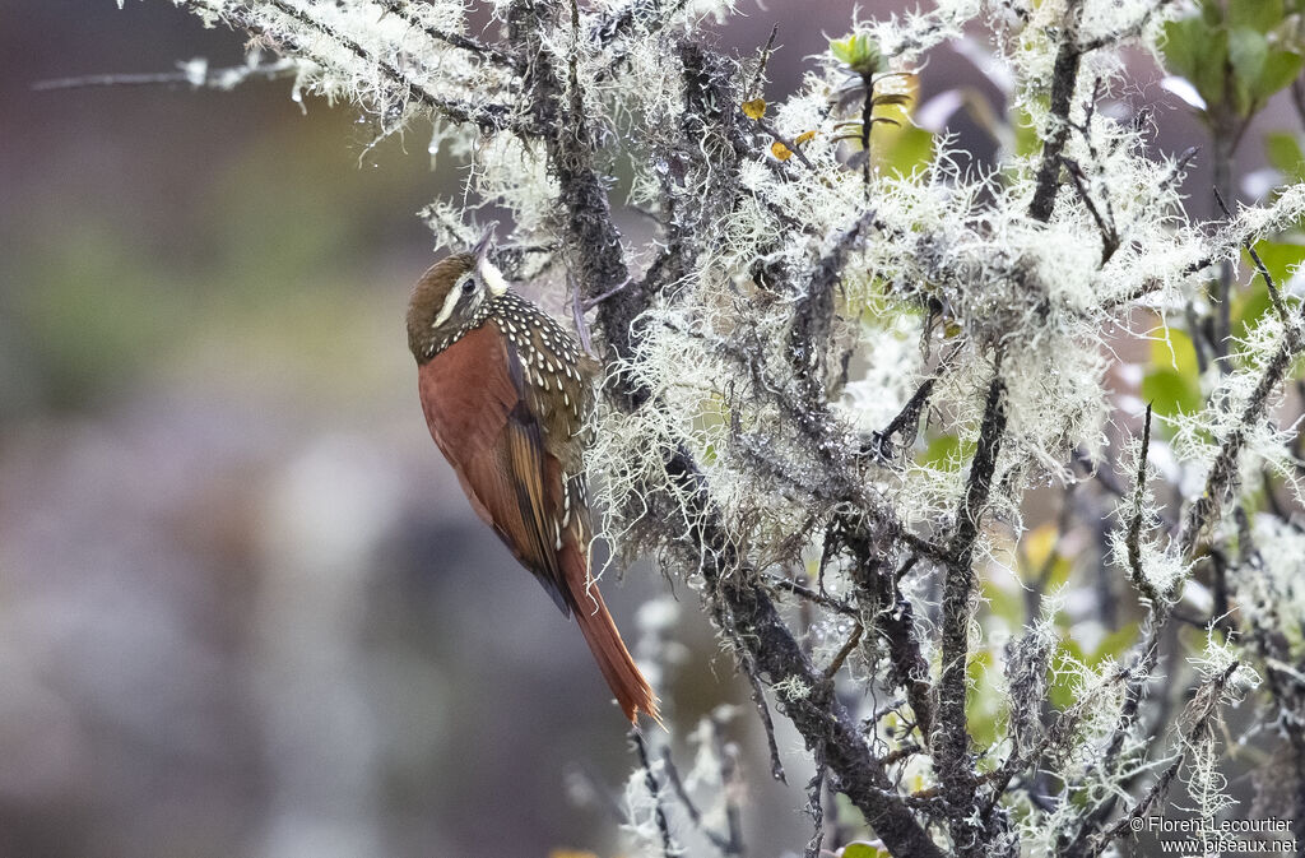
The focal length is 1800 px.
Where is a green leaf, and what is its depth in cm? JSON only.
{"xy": [1198, 55], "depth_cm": 43.8}
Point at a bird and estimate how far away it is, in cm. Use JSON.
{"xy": [518, 436], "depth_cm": 51.3}
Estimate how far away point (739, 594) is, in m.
0.390
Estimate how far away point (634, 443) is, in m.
0.401
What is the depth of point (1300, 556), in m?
0.449
